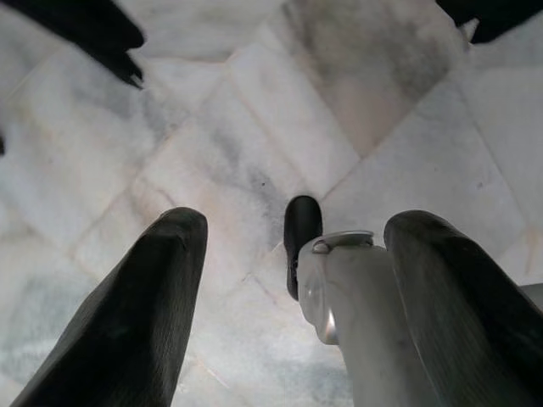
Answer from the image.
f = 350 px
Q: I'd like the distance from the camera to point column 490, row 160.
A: Maybe 654 millimeters.
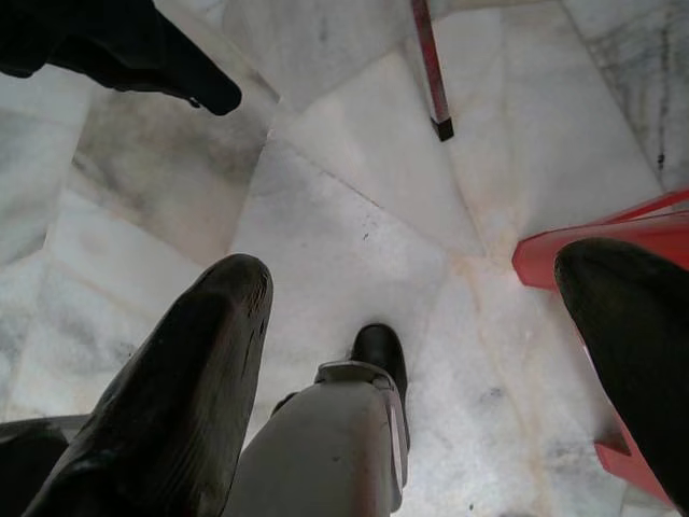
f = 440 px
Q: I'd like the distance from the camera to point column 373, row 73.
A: Maybe 642 millimeters.
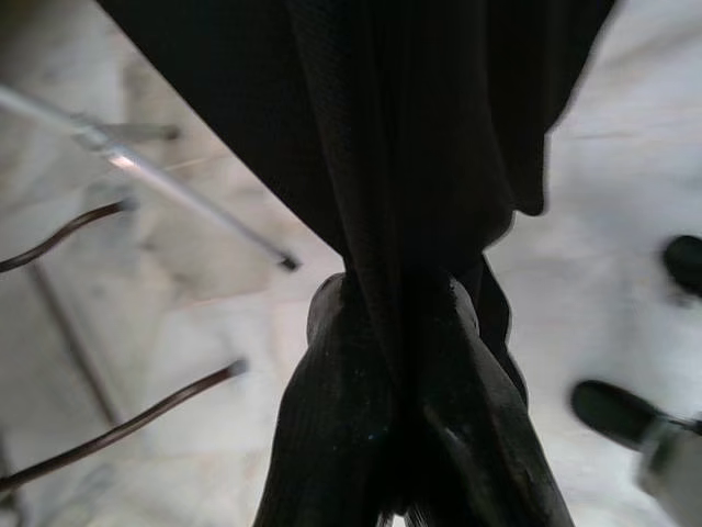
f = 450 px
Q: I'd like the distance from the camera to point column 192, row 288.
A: Maybe 896 millimeters.
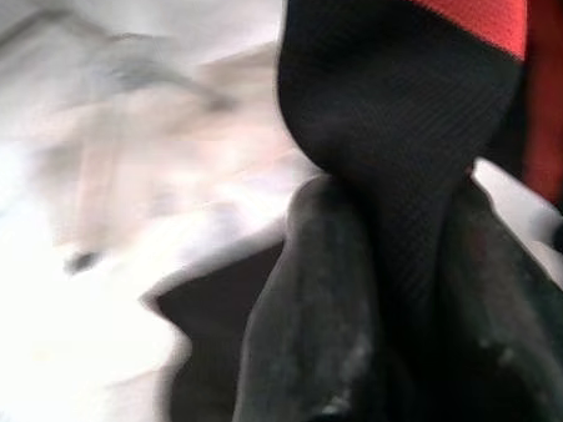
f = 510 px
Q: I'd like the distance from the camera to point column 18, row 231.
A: Maybe 935 millimeters.
